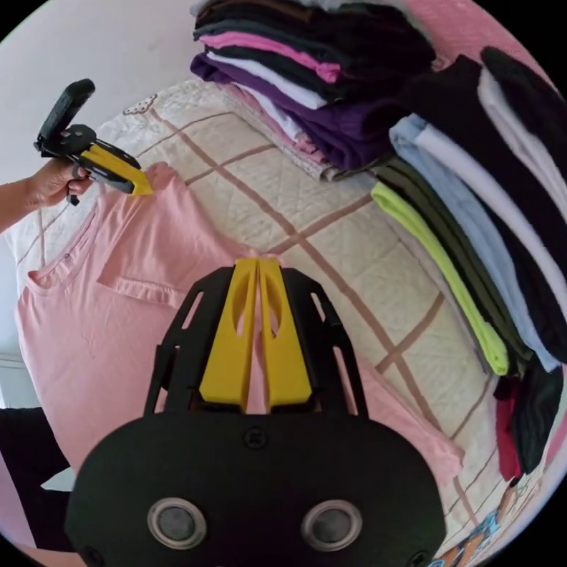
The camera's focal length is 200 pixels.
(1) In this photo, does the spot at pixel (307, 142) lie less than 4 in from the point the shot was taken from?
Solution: No.
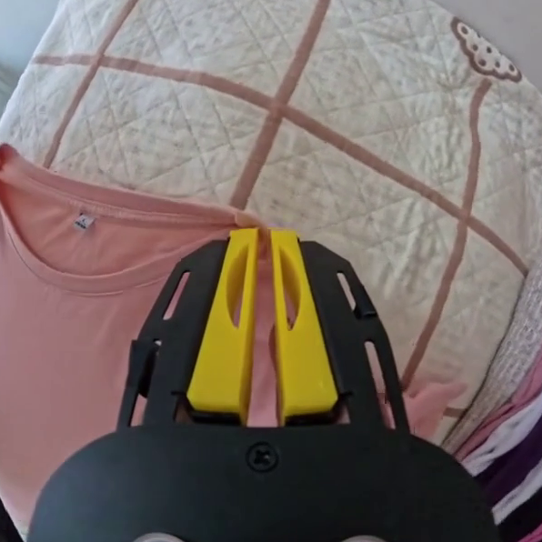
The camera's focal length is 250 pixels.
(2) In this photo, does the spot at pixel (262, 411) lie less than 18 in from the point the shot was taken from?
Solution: Yes.
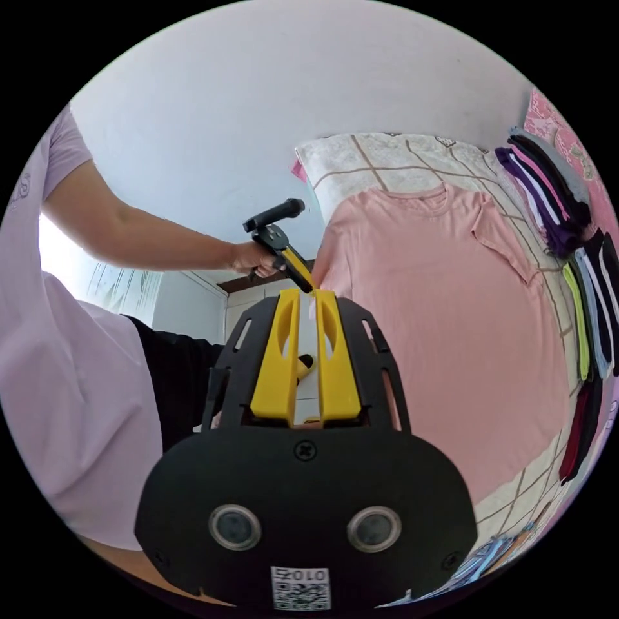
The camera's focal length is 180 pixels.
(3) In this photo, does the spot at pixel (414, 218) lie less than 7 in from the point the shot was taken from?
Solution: No.
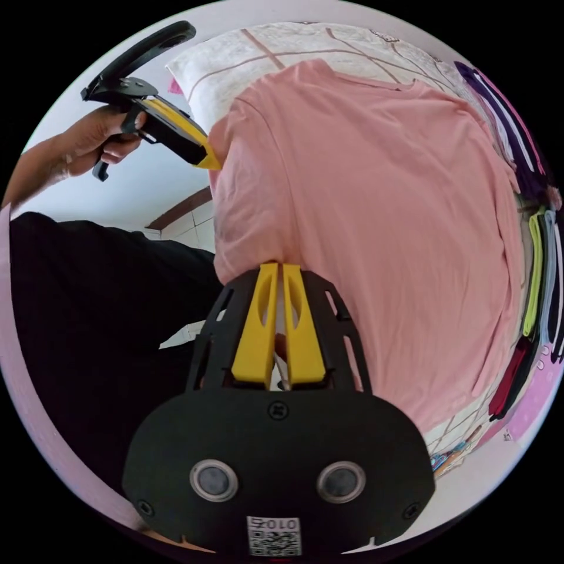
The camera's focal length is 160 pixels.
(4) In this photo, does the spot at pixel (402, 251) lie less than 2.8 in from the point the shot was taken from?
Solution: No.
